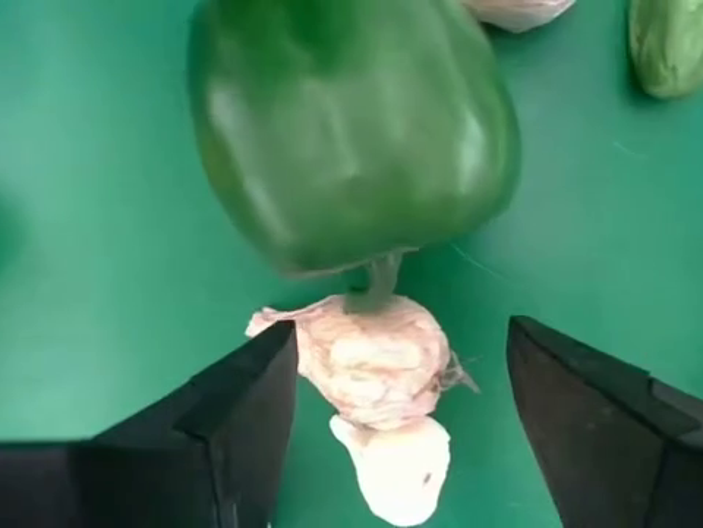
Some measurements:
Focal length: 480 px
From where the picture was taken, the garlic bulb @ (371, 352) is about 13.5 cm away.
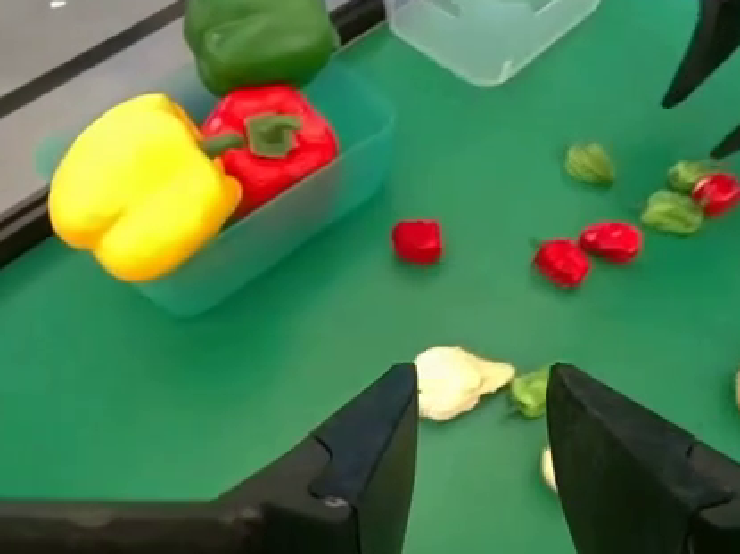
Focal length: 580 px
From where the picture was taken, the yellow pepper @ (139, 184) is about 26.2 cm away.
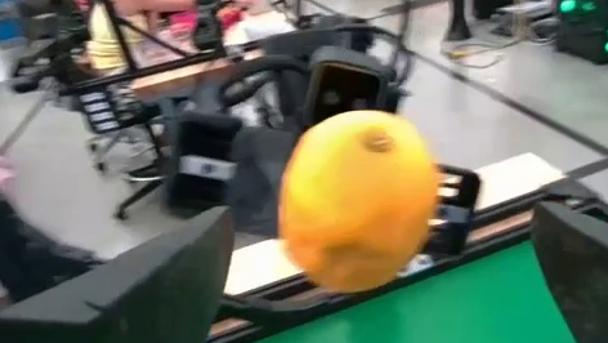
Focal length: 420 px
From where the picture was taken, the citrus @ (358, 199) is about 12.9 cm away.
